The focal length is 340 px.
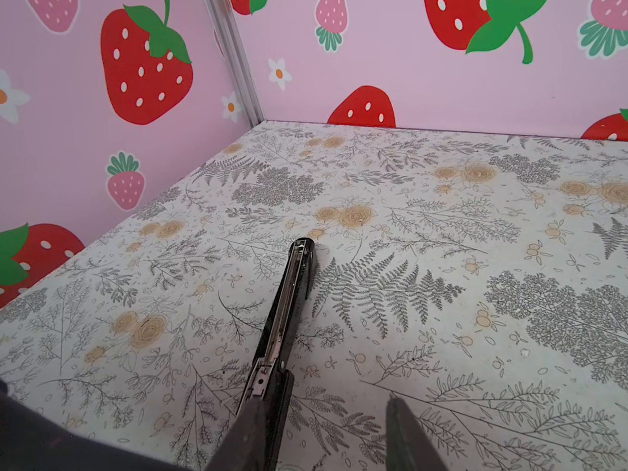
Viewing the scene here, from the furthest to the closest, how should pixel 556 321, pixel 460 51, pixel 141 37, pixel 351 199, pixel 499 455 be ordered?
1. pixel 141 37
2. pixel 460 51
3. pixel 351 199
4. pixel 556 321
5. pixel 499 455

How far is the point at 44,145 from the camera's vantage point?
0.523 meters

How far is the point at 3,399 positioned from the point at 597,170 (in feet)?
1.723

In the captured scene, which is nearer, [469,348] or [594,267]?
[469,348]

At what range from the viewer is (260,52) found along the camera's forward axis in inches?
28.38

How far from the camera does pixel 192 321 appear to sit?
0.368 m

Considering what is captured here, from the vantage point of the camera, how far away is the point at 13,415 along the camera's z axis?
0.079 metres

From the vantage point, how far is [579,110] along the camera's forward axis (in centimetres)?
45.9

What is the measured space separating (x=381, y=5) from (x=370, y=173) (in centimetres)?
26.1

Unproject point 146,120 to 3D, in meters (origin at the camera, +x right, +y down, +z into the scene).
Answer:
(-0.309, -0.200, 0.637)

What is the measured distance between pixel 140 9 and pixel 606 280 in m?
0.747

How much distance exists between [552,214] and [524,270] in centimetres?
9.0

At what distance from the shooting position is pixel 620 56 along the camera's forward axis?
0.405m

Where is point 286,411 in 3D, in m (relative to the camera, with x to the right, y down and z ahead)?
(-0.021, 0.127, 0.269)

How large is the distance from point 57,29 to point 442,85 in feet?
1.941

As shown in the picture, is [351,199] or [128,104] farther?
[128,104]

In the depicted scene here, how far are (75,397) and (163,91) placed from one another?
0.515 meters

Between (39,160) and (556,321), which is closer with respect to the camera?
(556,321)

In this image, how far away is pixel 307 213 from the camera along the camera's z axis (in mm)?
466

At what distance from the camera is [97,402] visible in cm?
32.2

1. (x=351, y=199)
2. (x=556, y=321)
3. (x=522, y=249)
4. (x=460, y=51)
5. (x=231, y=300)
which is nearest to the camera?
(x=556, y=321)

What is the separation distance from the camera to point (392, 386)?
26.5cm

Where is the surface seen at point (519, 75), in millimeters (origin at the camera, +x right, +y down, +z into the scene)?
(299, -219, 478)
